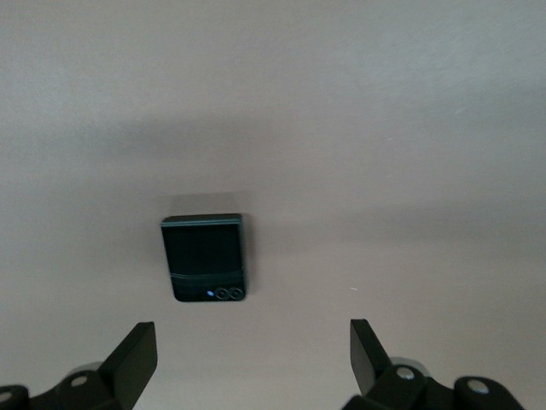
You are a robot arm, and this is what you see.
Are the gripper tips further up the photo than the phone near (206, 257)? No.
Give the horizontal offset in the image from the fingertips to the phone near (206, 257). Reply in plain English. The left-right offset of the phone near (206, 257) with respect to the end effector is 5.0 centimetres left.
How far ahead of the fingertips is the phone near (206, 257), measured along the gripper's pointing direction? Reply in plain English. The phone near (206, 257) lies ahead of the gripper tips, along the gripper axis, by 13.5 centimetres.
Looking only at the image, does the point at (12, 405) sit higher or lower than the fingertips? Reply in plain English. In the image, the point at (12, 405) appears lower than the fingertips.
